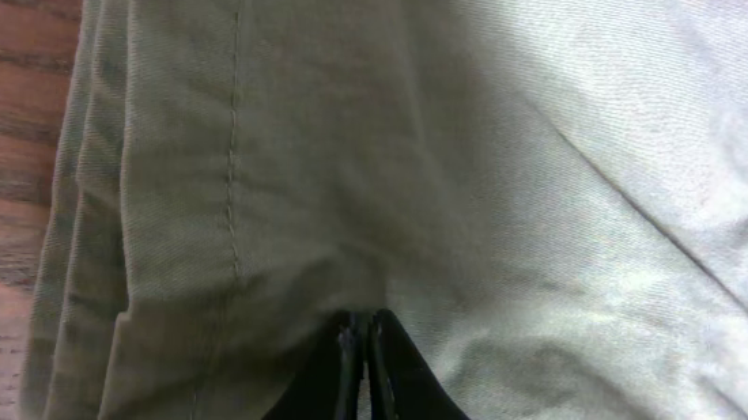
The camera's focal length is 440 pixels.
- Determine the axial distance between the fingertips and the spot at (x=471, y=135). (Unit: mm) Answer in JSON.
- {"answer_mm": 27}
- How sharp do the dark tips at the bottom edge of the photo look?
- They look blurry and out of focus.
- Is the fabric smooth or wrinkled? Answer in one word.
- Wrinkled
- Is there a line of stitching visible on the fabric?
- Yes, a line of stitching runs down the left part of the fabric.
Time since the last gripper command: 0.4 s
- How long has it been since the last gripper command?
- 0.4 s
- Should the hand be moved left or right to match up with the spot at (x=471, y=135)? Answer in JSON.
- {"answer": "right"}
